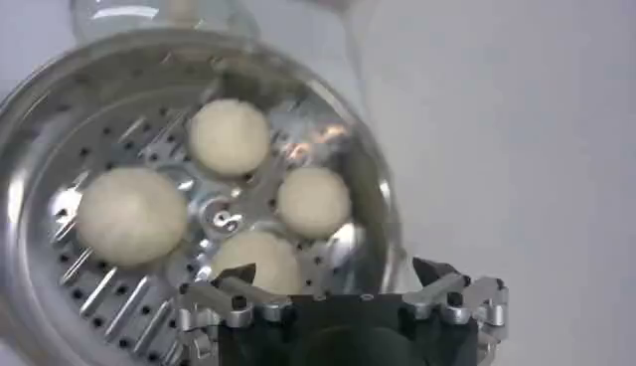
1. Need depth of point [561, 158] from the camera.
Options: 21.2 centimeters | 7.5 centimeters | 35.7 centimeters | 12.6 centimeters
35.7 centimeters
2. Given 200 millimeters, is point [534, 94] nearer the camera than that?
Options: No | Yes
No
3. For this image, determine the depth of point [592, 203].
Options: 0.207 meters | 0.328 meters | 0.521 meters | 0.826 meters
0.328 meters
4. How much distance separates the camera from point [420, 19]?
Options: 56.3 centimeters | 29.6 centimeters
56.3 centimeters
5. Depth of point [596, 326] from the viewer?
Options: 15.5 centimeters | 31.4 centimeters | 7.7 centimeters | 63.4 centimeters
31.4 centimeters
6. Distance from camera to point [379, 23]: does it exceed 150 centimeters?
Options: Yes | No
No
